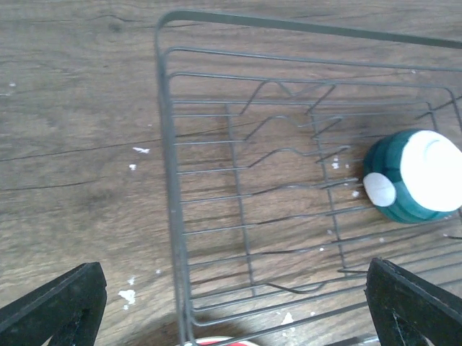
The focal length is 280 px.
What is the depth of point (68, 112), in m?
0.277
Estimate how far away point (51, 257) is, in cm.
24.6
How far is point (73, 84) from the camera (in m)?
0.284
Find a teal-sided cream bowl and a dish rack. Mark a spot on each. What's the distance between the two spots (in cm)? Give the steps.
Teal-sided cream bowl: at (413, 166), depth ≈ 29.4 cm
Dish rack: at (278, 232), depth ≈ 31.4 cm
Offset across the image ≈ 15.7 cm
Depth offset = 31.4 - 29.4 = 2.0 cm
Distance = √(offset across the image² + depth offset²) = √(15.7² + 2.0²) = 15.8 cm
